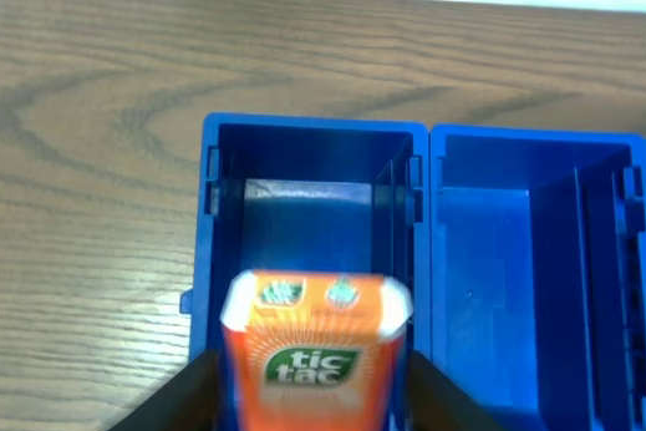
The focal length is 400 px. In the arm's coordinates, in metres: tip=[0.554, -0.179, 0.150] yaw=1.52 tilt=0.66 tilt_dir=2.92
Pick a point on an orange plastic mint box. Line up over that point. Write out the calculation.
Orange plastic mint box: pixel (314, 355)
Going straight down, the gripper lands at: (306, 374)
Gap right in the picture ≈ 0.000 m
Gap up in the picture ≈ 0.007 m
Picture right, in the arm's axes = (cos(yaw), sin(yaw)) = (cos(1.52), sin(1.52)) = (0.051, 0.999)
Picture up, in the arm's axes = (-sin(yaw), cos(yaw)) = (-0.999, 0.051)
Move = gap right × picture right + gap up × picture up = 0.000 × (0.051, 0.999) + 0.007 × (-0.999, 0.051) = (-0.007, 0.000) m
Goal = tip + move = (0.554, -0.179) + (-0.007, 0.000) = (0.547, -0.179) m
Distance to move = √((-0.007)² + 0.000²) = 0.007 m
Lined up before the move (within 0.02 m)? 0.007 < 0.02, so yes
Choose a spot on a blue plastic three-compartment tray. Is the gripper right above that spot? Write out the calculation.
Blue plastic three-compartment tray: pixel (314, 122)
Going straight down, the gripper lands at: (306, 374)
Gap right in the picture ≈ 0.006 m
Gap up in the picture ≈ 0.094 m
Picture right, in the arm's axes = (cos(yaw), sin(yaw)) = (cos(1.52), sin(1.52)) = (0.051, 0.999)
Picture up, in the arm's axes = (-sin(yaw), cos(yaw)) = (-0.999, 0.051)
Move = gap right × picture right + gap up × picture up = 0.006 × (0.051, 0.999) + 0.094 × (-0.999, 0.051) = (-0.094, 0.011) m
Goal = tip + move = (0.554, -0.179) + (-0.094, 0.011) = (0.460, -0.168) m
Distance to move = √((-0.094)² + 0.011²) = 0.095 m
Lined up (within 0.02 m)? 0.095 ≥ 0.02, so no
